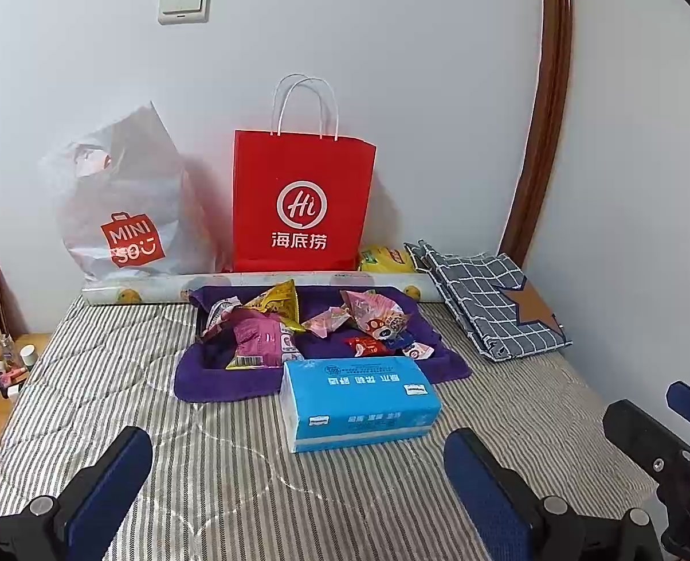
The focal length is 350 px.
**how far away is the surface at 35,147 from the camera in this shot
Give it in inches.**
Along the camera's viewing axis, the surface at 35,147 is 17.6 in out.

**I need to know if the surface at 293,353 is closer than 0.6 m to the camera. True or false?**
True.

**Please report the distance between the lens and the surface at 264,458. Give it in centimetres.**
In camera coordinates, the surface at 264,458 has a depth of 30.5 cm.

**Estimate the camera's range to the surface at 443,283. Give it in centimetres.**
The surface at 443,283 lies at roughly 66.4 cm from the camera.

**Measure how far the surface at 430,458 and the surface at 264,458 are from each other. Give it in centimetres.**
In the real scene, the surface at 430,458 and the surface at 264,458 are separated by 17.6 cm, point to point.

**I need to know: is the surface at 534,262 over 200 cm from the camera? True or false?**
False.

